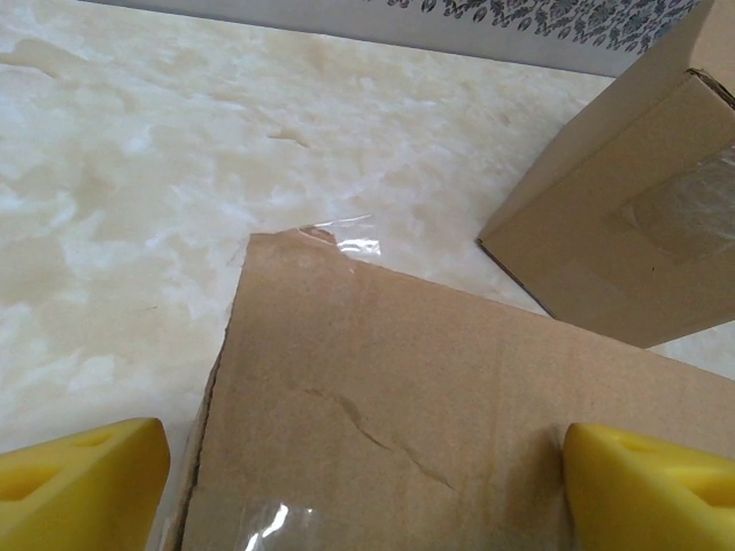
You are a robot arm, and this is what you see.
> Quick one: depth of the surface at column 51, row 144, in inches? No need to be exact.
~9 inches
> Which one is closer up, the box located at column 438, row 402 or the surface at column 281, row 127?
the box located at column 438, row 402
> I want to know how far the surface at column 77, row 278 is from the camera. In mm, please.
~207 millimeters
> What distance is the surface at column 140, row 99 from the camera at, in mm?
~260 millimeters
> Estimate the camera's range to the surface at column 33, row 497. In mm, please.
~61 millimeters
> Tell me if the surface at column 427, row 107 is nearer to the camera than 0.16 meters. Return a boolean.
false
